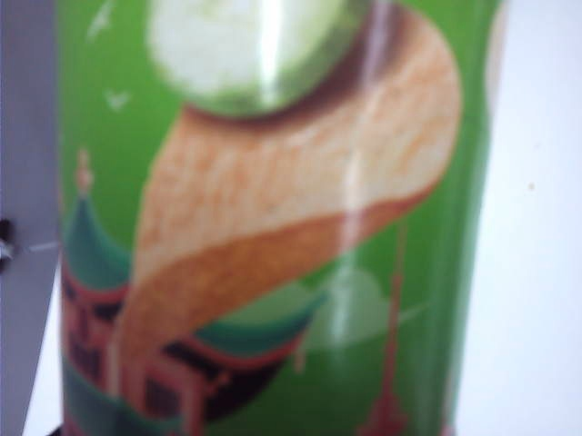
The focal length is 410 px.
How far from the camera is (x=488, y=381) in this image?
22.1cm

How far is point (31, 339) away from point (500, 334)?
0.783 meters

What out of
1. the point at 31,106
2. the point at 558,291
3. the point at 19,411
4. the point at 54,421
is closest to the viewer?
the point at 558,291

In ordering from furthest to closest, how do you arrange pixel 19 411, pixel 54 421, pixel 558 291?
pixel 19 411, pixel 54 421, pixel 558 291

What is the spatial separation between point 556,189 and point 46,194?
735 millimetres

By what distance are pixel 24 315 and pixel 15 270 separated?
0.091 meters

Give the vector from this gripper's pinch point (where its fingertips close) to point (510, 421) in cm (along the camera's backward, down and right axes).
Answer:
(-12.4, 6.9, 12.1)

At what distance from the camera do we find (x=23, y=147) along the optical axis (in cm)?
63.0

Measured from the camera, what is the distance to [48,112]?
26.15 inches

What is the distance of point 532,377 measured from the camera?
21.8 cm

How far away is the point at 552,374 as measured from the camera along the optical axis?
21.6cm

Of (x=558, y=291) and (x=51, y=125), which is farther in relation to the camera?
(x=51, y=125)

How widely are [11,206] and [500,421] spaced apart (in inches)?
27.28

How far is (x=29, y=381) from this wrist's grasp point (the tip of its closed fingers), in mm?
841

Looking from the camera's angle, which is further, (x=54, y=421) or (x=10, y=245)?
(x=10, y=245)

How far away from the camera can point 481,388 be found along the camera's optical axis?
22.1cm

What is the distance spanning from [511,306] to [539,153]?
83mm

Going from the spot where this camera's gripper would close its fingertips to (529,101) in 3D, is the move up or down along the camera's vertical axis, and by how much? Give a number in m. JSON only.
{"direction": "up", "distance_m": 0.101}

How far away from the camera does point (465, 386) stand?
22.1 centimetres

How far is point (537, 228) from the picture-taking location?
219 mm

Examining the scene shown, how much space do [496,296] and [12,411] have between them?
82.7 cm

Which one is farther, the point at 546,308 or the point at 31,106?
the point at 31,106

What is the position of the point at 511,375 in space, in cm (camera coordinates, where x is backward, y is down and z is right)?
(-21.9, 8.3, 11.2)

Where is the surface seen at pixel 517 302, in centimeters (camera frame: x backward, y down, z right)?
(-22.0, 4.4, 11.6)

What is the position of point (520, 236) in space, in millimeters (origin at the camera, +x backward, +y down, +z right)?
(-220, 9, 118)

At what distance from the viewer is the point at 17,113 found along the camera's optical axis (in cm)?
61.0

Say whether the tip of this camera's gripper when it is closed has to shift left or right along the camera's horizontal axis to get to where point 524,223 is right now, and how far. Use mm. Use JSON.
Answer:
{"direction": "right", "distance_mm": 129}
